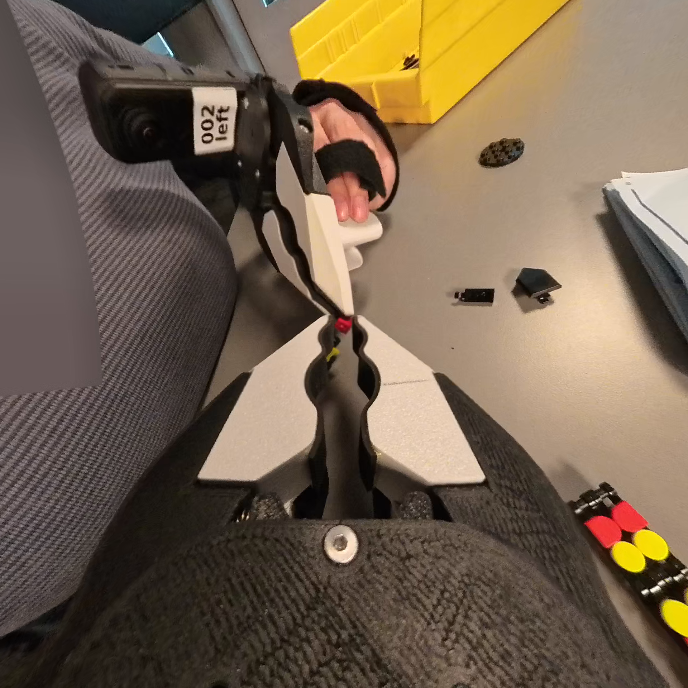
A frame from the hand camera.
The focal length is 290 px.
The table at 521,372: more than 0.09 m from the lens or not?
[A] No
[B] Yes
Answer: [B] Yes
What distance is pixel 195,373 from the camera at?
[A] 0.367 m
[B] 0.207 m
Answer: [B] 0.207 m
Pixel 77,420 is how far from the table at 521,372?
[A] 0.574 m
[B] 0.352 m
[C] 0.216 m
Answer: [C] 0.216 m
Depth of pixel 413,392 from the viewer?
[A] 0.088 m
[B] 0.058 m
[C] 0.133 m
[D] 0.038 m
Answer: [A] 0.088 m
